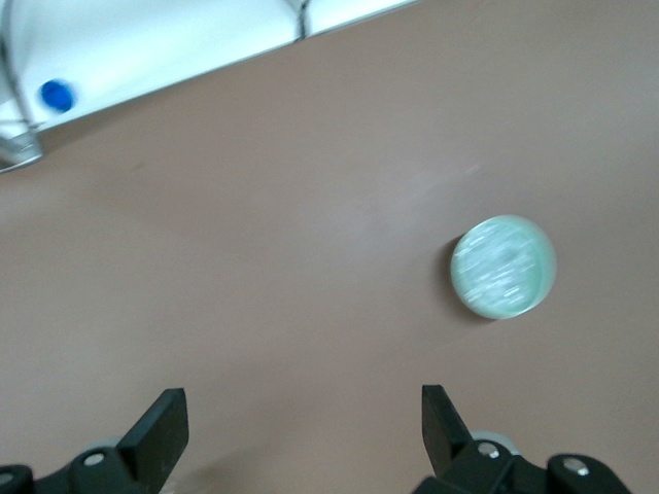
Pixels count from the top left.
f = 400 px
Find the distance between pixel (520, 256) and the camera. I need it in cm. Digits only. 56.3
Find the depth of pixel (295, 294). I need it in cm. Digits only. 56.7
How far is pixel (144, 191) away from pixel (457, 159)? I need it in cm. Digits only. 46.2
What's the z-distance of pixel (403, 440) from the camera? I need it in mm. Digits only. 560
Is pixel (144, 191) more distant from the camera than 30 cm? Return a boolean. true
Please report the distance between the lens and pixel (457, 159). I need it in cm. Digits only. 60.4
